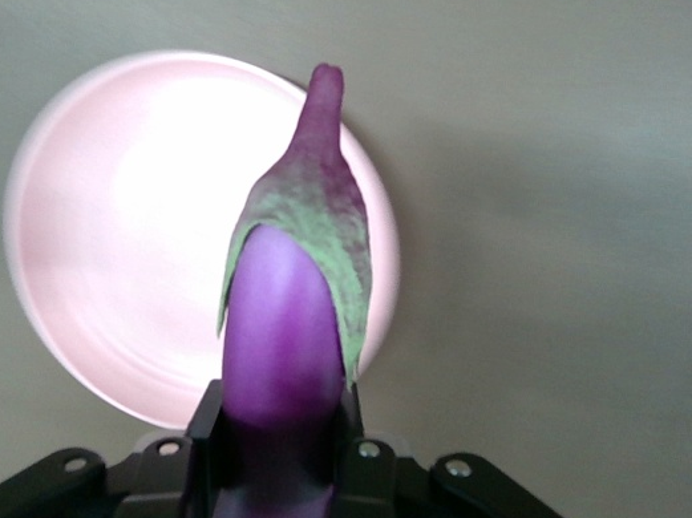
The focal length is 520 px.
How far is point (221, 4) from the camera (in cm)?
25.1
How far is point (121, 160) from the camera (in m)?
0.27
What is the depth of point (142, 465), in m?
0.11
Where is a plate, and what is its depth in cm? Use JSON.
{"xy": [137, 169], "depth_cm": 26.8}
